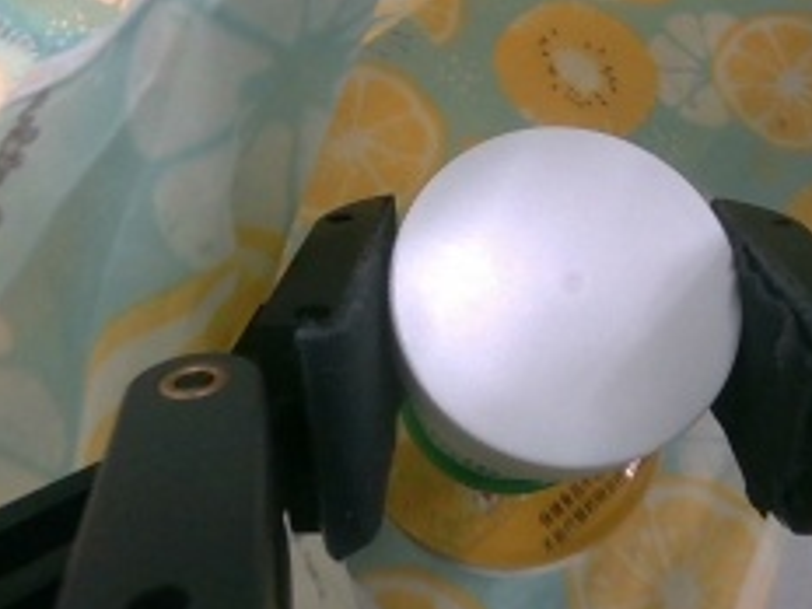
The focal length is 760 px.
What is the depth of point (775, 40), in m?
0.233
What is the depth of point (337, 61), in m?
0.107
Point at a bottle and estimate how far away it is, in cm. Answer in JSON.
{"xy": [558, 320], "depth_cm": 7.7}
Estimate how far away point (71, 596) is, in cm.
5.1
